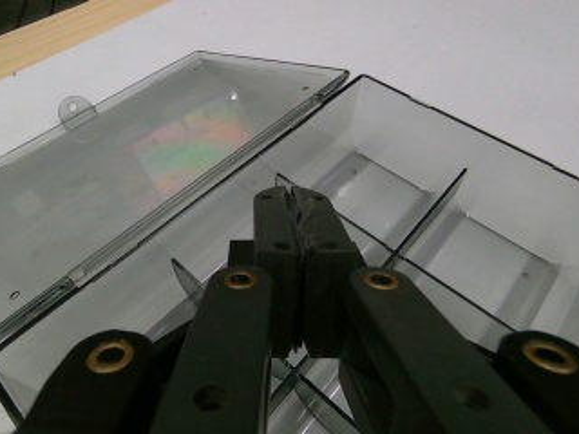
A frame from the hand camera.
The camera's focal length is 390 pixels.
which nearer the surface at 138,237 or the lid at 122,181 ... the surface at 138,237
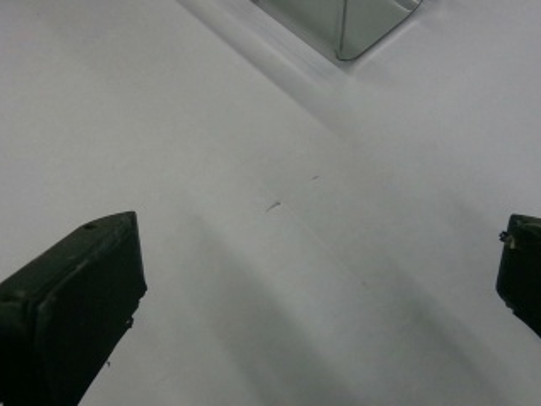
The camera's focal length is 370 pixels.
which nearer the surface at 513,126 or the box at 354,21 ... the surface at 513,126
